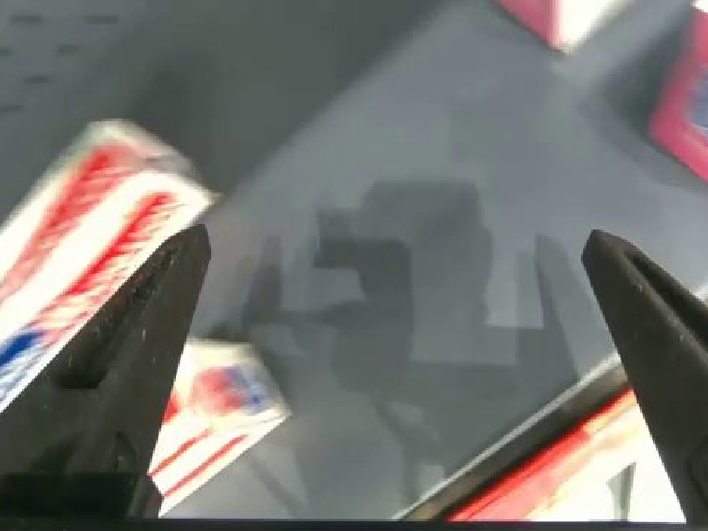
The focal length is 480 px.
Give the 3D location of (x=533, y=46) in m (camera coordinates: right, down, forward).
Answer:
(0.070, -0.086, 0.189)

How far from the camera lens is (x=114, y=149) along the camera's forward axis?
0.623ft

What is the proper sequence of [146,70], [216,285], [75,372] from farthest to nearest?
[146,70], [216,285], [75,372]

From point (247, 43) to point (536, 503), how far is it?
0.23 m

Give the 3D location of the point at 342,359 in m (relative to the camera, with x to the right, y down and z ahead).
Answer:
(-0.004, 0.036, 0.185)

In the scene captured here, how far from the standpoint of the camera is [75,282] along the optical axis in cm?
20.2

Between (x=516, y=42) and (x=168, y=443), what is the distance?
196mm

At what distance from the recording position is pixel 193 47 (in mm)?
251

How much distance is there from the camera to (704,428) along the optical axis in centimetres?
8.0

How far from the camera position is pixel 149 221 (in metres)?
0.20

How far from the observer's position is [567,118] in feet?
0.58

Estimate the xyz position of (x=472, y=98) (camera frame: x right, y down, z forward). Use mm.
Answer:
(47, -67, 193)

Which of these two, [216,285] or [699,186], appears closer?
[699,186]

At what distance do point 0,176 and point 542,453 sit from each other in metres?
0.31

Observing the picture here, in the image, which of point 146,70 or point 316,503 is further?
point 146,70

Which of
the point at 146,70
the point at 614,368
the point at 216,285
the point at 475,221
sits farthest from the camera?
the point at 146,70

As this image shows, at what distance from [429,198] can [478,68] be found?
0.06 m

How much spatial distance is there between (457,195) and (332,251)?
5.4 centimetres

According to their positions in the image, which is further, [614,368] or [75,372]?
[614,368]

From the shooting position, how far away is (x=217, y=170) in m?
0.23

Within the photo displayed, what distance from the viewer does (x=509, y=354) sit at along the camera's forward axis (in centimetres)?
16.4

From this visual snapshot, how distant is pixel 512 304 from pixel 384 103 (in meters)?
0.10

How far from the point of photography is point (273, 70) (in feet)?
0.76
